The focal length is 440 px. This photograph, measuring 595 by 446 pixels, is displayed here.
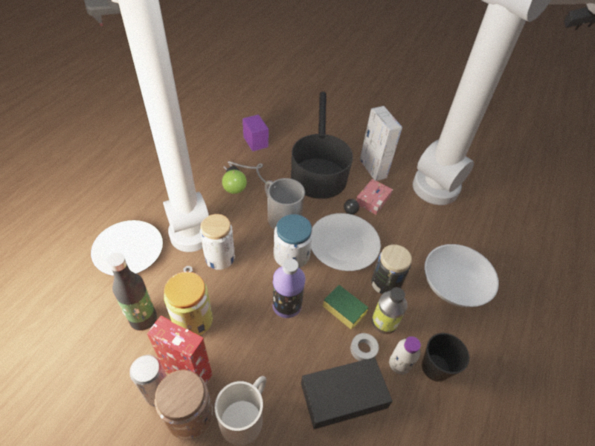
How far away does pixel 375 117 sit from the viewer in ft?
3.887

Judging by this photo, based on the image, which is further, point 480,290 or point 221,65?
point 221,65

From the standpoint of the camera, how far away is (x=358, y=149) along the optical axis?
1.369 metres

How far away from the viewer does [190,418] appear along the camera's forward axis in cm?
74.1

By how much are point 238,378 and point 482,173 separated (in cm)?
93.6

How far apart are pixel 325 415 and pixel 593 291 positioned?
75.3 cm

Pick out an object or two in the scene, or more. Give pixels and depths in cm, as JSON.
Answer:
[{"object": "sponge", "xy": [345, 306], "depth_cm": 98.2}, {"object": "cup", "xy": [444, 357], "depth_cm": 94.2}, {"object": "bottle", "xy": [288, 289], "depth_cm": 89.9}, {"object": "bowl", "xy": [461, 276], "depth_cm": 108.6}]

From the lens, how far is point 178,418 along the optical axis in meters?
0.726

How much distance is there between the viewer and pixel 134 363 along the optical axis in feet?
2.527

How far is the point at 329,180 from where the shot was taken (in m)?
1.170

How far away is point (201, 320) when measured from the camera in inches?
35.71

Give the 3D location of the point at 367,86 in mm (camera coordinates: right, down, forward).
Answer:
(255, -496, 1592)

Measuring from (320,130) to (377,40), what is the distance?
773 mm

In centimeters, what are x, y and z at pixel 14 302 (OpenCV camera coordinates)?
(-62.9, 17.8, 97.5)

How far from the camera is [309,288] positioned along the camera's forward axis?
3.419ft

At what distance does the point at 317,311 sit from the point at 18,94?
1.234 metres

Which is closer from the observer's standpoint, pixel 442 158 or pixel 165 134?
pixel 165 134

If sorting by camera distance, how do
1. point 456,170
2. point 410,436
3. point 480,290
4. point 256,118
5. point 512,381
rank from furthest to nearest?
point 256,118
point 456,170
point 480,290
point 512,381
point 410,436
